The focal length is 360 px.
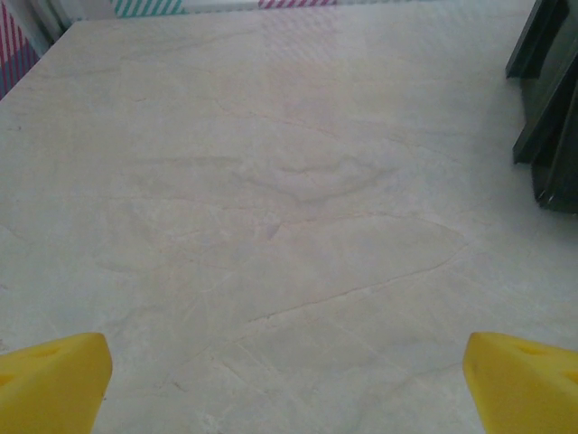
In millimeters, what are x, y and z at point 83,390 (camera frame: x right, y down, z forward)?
(-47, 40, 82)

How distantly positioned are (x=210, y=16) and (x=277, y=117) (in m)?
0.197

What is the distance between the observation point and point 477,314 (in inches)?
6.27

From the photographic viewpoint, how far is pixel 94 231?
0.688 ft

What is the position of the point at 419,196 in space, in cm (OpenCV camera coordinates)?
(7.8, -1.2, 20.3)

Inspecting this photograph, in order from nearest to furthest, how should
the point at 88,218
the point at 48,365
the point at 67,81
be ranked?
1. the point at 48,365
2. the point at 88,218
3. the point at 67,81

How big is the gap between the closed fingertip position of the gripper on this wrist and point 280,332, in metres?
0.072

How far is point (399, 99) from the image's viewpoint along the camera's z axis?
0.849 ft

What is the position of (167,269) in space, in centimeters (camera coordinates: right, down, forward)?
(-6.2, 2.8, 18.9)

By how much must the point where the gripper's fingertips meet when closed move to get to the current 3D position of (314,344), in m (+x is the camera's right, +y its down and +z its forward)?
(0.013, 0.021, 0.065)

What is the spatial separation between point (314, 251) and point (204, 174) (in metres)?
0.092

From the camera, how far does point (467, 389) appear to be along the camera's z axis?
141 mm

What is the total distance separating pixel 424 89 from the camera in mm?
263

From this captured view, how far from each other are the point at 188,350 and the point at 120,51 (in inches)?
12.38

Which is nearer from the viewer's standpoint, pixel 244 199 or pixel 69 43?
pixel 244 199

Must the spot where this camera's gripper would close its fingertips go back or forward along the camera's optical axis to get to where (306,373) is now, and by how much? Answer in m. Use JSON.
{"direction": "forward", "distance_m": 0.058}

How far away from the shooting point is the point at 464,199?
0.199 metres

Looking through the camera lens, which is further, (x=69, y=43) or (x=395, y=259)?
(x=69, y=43)

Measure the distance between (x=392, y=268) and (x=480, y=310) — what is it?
4.3 cm

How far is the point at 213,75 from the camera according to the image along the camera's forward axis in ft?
0.993

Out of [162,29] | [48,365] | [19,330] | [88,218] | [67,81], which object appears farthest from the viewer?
[162,29]

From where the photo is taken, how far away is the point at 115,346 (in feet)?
0.543

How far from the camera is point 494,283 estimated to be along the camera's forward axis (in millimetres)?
167

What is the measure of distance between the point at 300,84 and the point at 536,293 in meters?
0.213

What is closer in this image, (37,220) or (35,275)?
(35,275)

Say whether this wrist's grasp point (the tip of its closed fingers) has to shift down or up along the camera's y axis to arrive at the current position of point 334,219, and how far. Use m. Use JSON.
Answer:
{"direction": "up", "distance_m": 0.035}
